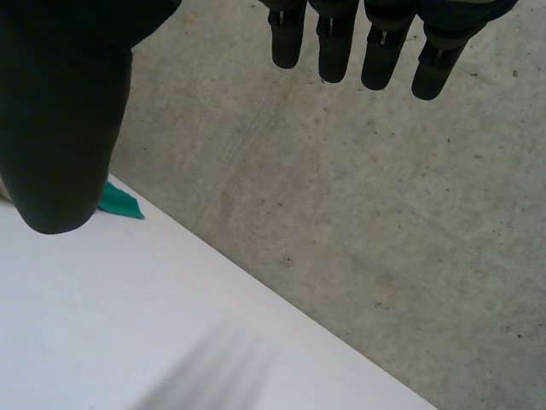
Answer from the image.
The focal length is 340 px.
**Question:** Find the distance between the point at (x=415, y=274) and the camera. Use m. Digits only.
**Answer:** 0.654

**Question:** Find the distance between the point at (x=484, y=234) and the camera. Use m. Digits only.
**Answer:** 0.616

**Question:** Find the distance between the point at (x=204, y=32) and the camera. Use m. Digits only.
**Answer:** 0.731

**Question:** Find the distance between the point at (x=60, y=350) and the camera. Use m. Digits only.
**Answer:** 0.334

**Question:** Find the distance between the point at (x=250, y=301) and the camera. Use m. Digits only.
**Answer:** 0.634

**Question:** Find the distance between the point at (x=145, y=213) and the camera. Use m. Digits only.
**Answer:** 0.732

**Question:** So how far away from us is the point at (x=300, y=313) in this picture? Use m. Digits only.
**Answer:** 0.704

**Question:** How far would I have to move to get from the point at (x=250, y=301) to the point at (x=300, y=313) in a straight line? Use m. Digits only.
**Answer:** 0.131

